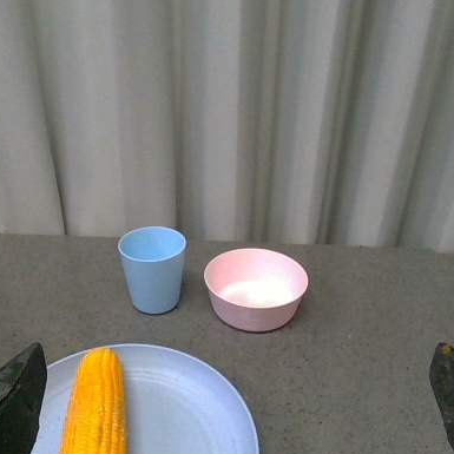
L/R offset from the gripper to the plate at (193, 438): 0.6 cm left
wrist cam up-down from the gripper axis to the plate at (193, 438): 27.4 cm down
